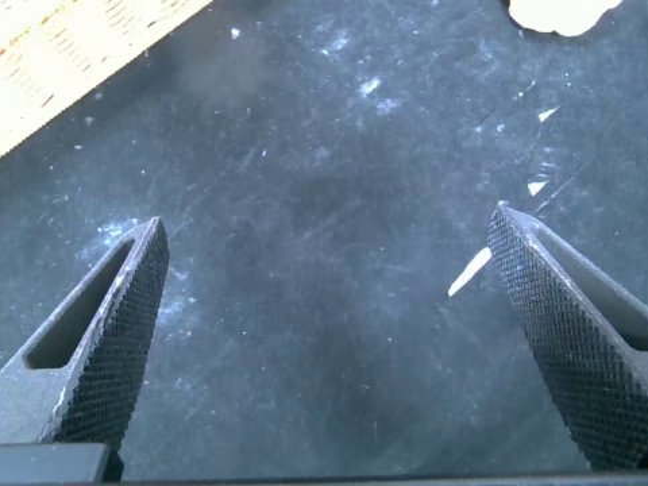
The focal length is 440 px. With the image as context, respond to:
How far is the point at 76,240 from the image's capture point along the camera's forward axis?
0.235 metres

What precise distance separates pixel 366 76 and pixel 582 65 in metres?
0.133

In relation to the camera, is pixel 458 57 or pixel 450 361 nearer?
pixel 450 361

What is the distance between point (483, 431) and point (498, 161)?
0.148m

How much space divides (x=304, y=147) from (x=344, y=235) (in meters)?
0.056

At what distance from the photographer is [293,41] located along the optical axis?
260mm

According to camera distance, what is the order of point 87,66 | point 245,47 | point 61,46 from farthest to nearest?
point 245,47 → point 87,66 → point 61,46

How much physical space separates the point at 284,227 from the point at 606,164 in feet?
0.628

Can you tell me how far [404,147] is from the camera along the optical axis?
0.255 metres

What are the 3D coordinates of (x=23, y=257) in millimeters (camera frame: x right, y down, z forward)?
(-168, 8, 231)

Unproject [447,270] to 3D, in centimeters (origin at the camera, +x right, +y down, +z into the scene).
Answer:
(6.7, 1.5, 24.4)

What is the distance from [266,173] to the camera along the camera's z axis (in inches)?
9.71

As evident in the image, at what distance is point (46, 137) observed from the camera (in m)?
0.244

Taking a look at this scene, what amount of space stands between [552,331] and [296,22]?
236mm

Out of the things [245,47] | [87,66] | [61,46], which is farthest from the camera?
[245,47]

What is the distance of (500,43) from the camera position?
0.272 metres

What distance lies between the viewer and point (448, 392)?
23.2cm

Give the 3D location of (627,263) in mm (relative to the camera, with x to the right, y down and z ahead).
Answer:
(168, 12, 253)

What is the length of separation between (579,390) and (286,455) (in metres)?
0.167

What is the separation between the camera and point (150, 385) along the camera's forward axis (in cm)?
22.4

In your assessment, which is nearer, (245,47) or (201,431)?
(201,431)

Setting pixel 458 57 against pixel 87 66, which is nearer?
pixel 87 66

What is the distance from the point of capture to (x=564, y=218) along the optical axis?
0.255 meters
